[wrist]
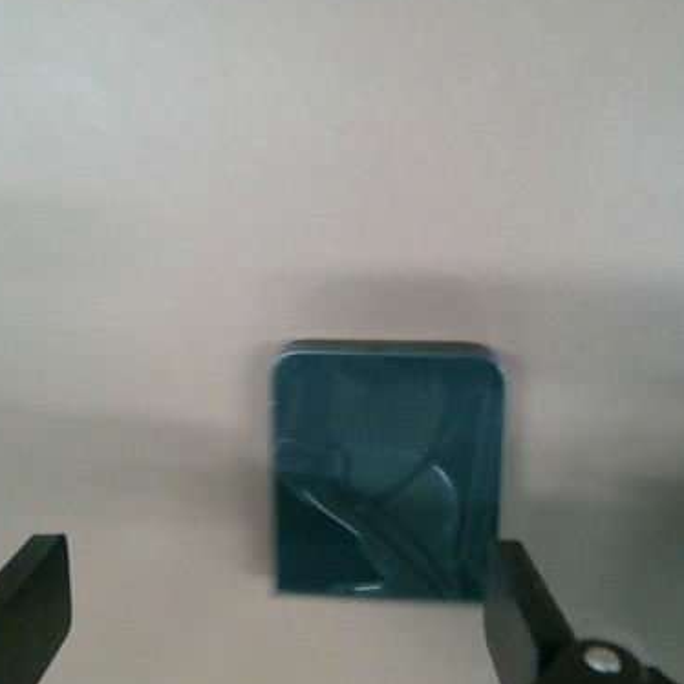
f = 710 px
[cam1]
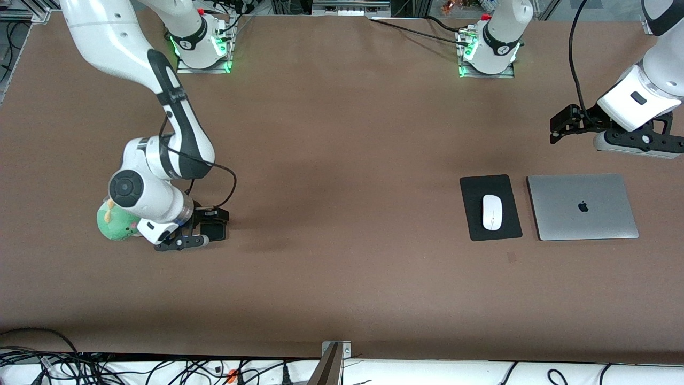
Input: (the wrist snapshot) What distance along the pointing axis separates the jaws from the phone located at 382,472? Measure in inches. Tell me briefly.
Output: Approx. 2.4 inches.
